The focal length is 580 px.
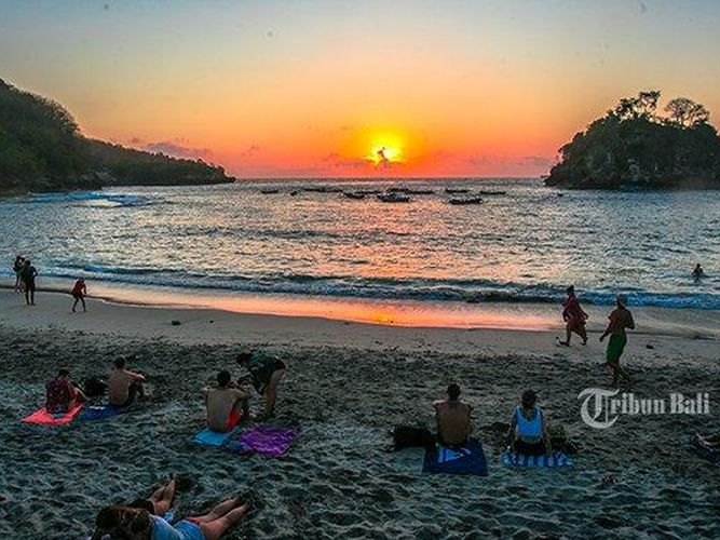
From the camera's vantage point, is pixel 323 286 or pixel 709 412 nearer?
pixel 709 412

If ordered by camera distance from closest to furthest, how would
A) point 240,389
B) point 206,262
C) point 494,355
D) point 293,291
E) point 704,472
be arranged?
1. point 704,472
2. point 240,389
3. point 494,355
4. point 293,291
5. point 206,262

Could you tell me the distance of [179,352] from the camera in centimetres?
1340

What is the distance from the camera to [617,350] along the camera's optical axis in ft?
37.2

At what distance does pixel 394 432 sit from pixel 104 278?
22635 mm

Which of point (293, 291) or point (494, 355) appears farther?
point (293, 291)

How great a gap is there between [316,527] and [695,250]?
39813 mm

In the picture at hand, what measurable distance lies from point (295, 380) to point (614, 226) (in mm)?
51309

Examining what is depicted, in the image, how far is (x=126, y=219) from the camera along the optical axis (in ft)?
211

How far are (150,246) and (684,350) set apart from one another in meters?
35.2

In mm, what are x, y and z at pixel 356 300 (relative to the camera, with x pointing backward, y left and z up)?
(-21891, 126, -1155)

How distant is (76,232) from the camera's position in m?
49.1

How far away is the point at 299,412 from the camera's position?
32.0 feet

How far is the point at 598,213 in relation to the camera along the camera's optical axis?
234ft

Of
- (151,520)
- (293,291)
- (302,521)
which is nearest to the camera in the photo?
(151,520)

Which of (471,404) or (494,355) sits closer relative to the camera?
(471,404)

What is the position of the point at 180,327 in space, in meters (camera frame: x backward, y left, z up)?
(-16.51, 5.09, -1.64)

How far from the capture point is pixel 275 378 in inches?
369

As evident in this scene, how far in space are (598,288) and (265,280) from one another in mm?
14613

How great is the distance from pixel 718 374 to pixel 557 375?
133 inches

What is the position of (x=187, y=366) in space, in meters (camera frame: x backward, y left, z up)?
(-12.33, 3.67, -2.05)

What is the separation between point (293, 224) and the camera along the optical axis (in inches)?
2416

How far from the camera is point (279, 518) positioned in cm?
645
